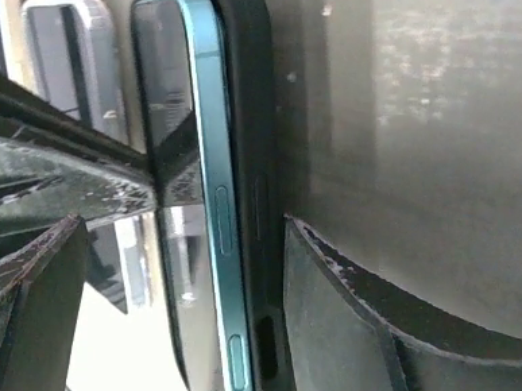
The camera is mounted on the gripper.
The black case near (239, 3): left or right of the hand? right
Which way is the phone near (200, 30) from the fingertips, left or right, and how far? Use cm. right: 0.5 centimeters
How far forward until the jaws are level with the black case? Use cm. 3.1 centimeters
